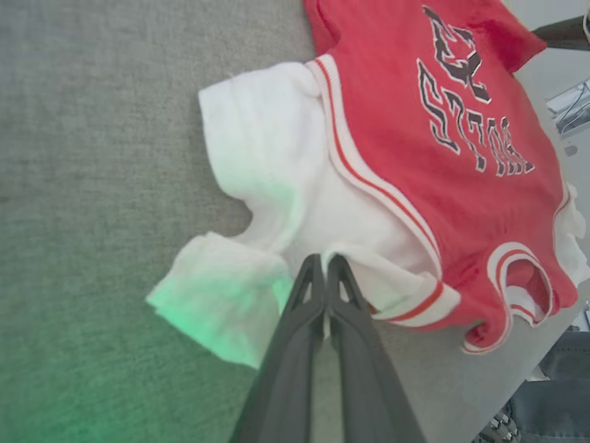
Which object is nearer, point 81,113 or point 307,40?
point 81,113

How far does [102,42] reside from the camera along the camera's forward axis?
10.6cm

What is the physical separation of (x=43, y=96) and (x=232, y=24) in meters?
0.079

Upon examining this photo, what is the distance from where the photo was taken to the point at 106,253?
0.096 metres

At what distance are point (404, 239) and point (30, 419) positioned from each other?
14.6 centimetres

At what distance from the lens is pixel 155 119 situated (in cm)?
10.9

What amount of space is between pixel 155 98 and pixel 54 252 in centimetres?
5.9

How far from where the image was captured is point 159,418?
0.316ft

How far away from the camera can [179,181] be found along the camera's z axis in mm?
109

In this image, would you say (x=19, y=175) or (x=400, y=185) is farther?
(x=400, y=185)

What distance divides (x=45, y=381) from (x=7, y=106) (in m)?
0.077

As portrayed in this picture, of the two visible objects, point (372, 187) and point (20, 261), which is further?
point (372, 187)

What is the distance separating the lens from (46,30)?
9.9cm

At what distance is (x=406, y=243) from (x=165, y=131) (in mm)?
116

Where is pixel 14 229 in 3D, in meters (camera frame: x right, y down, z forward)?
(-0.076, 0.002, 0.087)

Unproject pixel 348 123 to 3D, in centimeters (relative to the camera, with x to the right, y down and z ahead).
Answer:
(2.7, -5.0, 15.1)

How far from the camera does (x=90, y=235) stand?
0.311 ft

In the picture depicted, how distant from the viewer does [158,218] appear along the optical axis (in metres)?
0.104

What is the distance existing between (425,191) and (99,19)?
0.551 feet

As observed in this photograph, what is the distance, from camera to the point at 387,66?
0.175 m

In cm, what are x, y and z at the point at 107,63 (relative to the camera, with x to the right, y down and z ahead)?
(-6.3, -5.4, 10.5)
